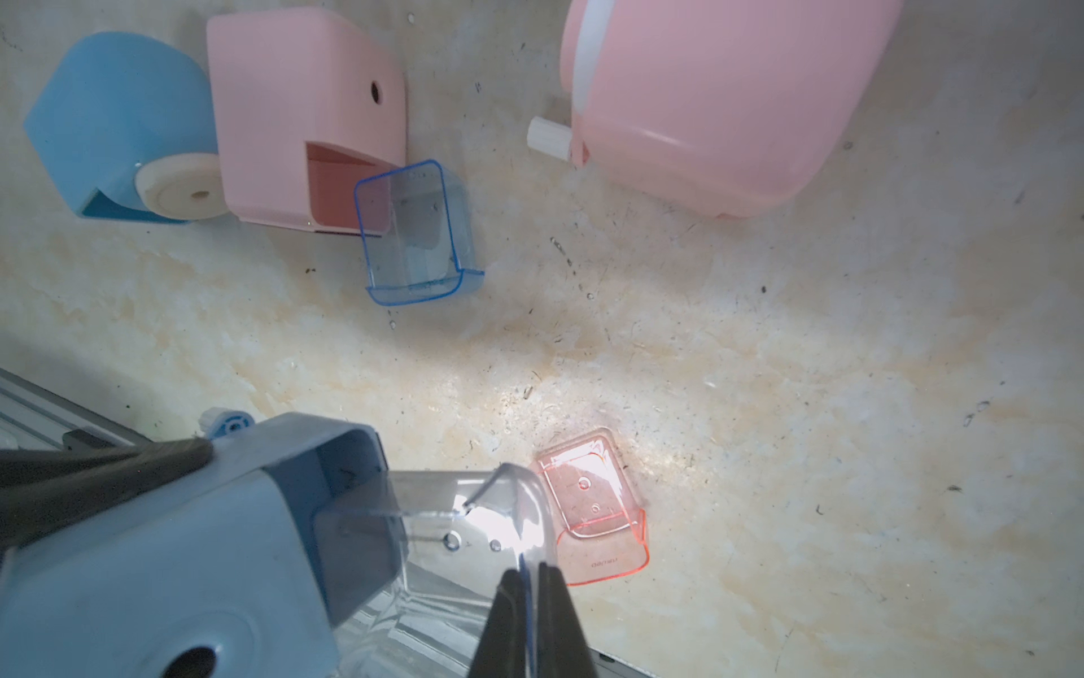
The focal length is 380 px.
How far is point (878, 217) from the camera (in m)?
0.150
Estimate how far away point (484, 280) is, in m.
0.202
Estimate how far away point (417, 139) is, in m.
0.195
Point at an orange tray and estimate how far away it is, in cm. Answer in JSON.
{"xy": [593, 516], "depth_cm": 22.0}
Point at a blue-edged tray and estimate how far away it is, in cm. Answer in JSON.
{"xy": [416, 229], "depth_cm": 20.4}
